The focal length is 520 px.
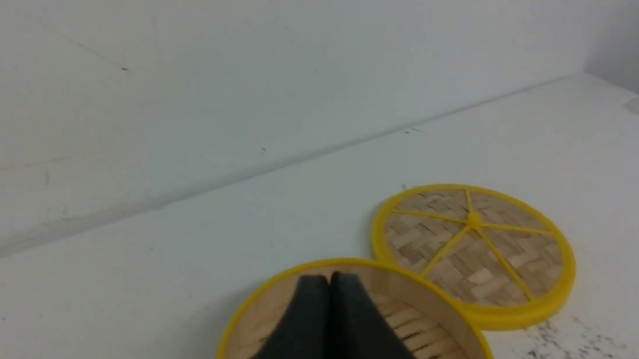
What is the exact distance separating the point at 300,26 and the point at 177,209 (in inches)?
11.18

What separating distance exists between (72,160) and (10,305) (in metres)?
0.169

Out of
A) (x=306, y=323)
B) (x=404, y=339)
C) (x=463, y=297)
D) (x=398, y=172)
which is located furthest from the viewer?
(x=398, y=172)

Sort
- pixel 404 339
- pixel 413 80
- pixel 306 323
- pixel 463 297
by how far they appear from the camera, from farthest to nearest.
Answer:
pixel 413 80 > pixel 463 297 > pixel 404 339 > pixel 306 323

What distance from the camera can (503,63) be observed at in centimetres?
89.5

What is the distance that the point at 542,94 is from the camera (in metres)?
0.948

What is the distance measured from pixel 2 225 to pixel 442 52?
0.643 meters

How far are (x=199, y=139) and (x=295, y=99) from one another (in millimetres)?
142

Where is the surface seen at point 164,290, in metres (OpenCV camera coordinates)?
(-0.169, 0.121, 0.569)

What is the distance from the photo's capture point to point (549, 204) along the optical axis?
27.33 inches

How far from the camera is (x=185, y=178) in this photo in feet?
2.275

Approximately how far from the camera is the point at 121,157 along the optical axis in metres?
0.632

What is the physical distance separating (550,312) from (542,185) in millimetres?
241

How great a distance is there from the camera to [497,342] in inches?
20.43

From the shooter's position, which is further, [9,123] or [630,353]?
[9,123]

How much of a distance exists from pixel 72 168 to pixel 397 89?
46.8cm

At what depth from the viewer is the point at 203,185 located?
0.714m

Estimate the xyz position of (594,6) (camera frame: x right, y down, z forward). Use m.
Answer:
(0.481, -0.304, 0.934)

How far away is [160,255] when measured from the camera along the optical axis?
0.612 m

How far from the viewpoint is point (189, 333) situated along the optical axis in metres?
0.522

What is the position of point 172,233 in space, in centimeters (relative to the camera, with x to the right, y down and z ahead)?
(-18.1, 6.6, 64.4)

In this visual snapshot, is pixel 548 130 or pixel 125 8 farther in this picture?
pixel 548 130
